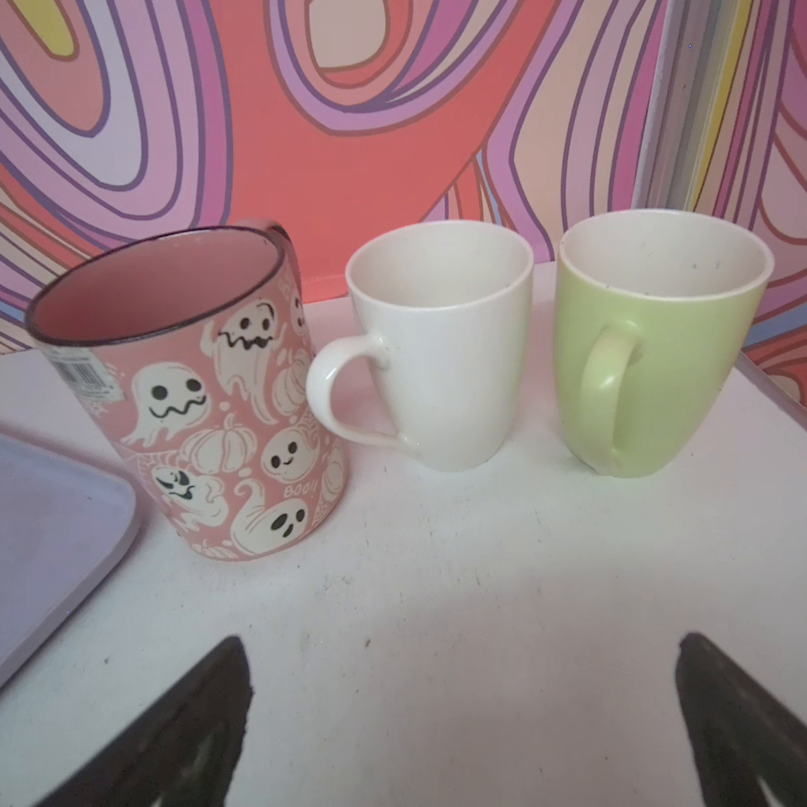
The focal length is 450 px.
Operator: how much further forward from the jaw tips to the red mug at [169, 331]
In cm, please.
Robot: around 7.3 cm
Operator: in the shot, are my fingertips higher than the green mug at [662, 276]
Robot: no
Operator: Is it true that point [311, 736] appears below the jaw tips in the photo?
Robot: yes
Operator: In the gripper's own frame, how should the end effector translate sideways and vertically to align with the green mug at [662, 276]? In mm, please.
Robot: right 105 mm / up 39 mm
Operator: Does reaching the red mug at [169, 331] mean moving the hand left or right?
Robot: left
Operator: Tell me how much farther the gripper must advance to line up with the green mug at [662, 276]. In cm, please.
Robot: around 16.1 cm
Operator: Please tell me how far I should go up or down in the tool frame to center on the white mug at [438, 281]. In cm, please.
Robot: up 3.4 cm
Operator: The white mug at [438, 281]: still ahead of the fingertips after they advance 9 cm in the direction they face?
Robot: yes
